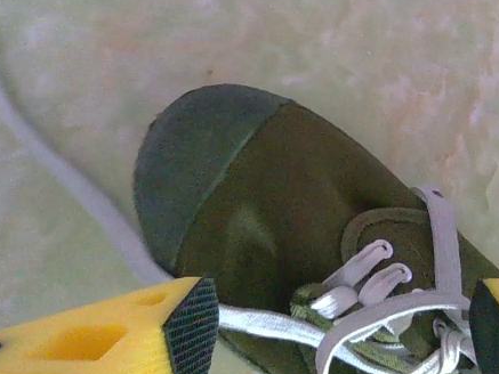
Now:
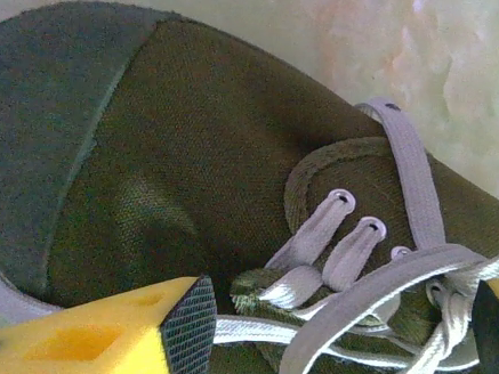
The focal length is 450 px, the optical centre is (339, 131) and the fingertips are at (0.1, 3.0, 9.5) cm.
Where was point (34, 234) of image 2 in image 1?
[176, 228]
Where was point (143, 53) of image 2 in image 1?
[268, 123]
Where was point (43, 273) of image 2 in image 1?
[175, 256]
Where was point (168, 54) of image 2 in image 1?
[283, 126]
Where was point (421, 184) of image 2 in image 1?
[449, 254]
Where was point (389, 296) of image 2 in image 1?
[401, 313]
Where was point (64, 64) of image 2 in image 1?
[218, 123]
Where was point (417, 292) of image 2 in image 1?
[425, 320]
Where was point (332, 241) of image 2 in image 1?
[370, 273]
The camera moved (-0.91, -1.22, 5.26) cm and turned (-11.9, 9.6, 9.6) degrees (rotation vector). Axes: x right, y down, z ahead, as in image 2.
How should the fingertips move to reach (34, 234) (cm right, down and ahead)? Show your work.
In image 1: (176, 228)
Lens distortion: small
Without the rotation = (176, 228) rotated by (11.9, -9.6, -9.6) degrees = (103, 170)
Disparity in x = 103 - 34 = 69 px
Pixels from centre = 103 - 339 = -236 px
Depth = (focal length * move right - pixels from centre * move ahead) / disparity = (450 * (-0.91) - (-236) * 5.26) / 69 = (-409.5 - (-1241.36)) / 69 = 831.86 / 69 = 12.1 cm
Right of the camera = (x - centre x) * depth / focal length = (34 - 339) * 12.1 / 450 = -8.2 cm
Down from the camera = (y - centre y) * depth / focal length = (234 - 131) * 12.1 / 450 = 2.8 cm
Offset = (right, down, depth) - fingertips = (-8.2, 2.8, 12.1) - (0.1, 3.0, 9.5) = (-8.3, -0.2, 2.6) cm
Between the fingers? no
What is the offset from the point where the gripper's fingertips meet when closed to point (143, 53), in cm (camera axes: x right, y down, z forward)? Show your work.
In image 1: (268, 123)
Lens distortion: small
Without the rotation = (268, 123) rotated by (11.9, -9.6, -9.6) degrees = (177, 45)
Disparity in x = 177 - 143 = 34 px
Pixels from centre = 177 - 339 = -162 px
Depth = (focal length * move right - pixels from centre * move ahead) / disparity = (450 * (-0.91) - (-162) * 5.26) / 34 = (-409.5 - (-852.12)) / 34 = 442.62 / 34 = 13.0 cm
Right of the camera = (x - centre x) * depth / focal length = (143 - 339) * 13.0 / 450 = -5.7 cm
Down from the camera = (y - centre y) * depth / focal length = (53 - 131) * 13.0 / 450 = -2.3 cm
Offset = (right, down, depth) - fingertips = (-5.7, -2.3, 13.0) - (0.1, 3.0, 9.5) = (-5.8, -5.3, 3.5) cm
Between the fingers? no
